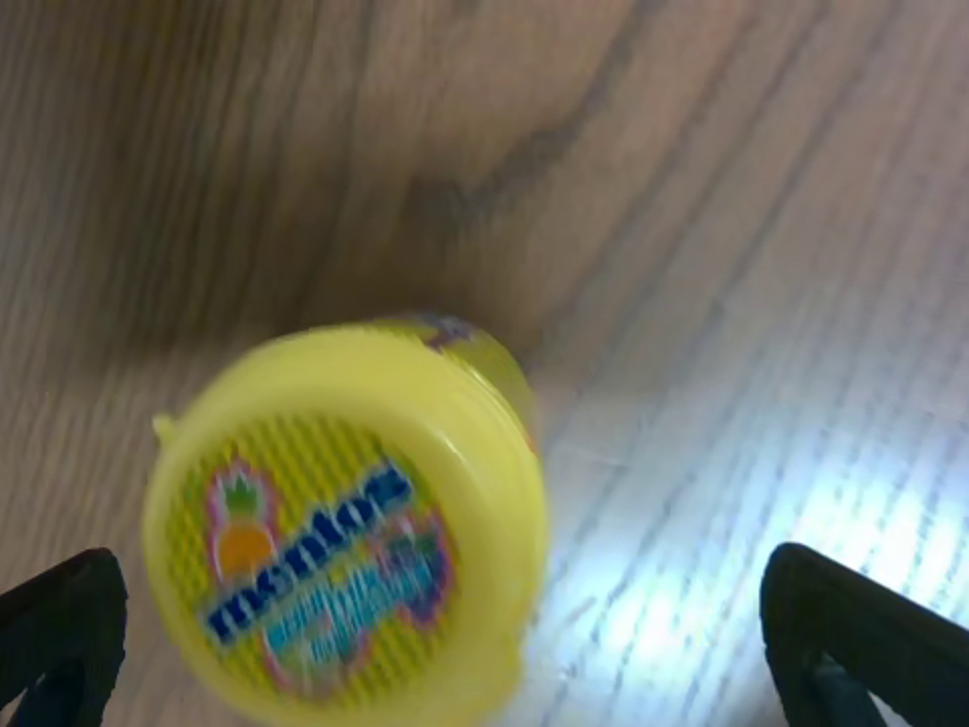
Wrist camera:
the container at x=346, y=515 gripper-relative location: left by 0.4 inches, up by 0.9 inches and back by 0.3 inches
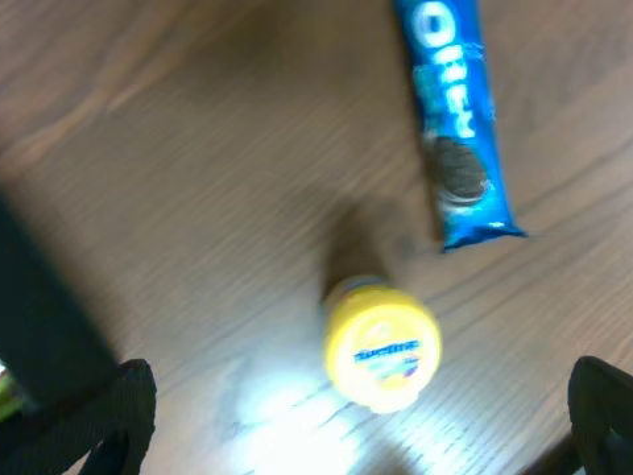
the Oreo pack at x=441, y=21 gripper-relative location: right by 2.0 inches, up by 3.2 inches and forward by 8.5 inches
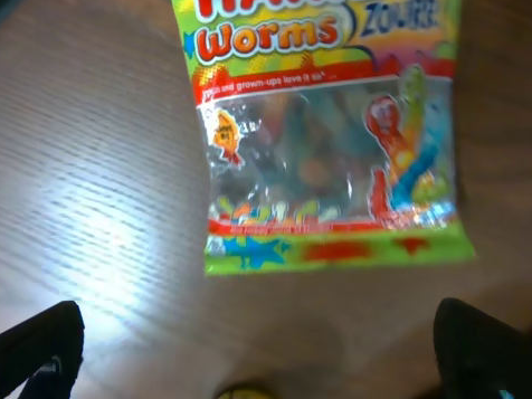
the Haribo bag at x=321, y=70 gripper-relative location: right by 1.2 inches, up by 2.1 inches and forward by 4.0 inches
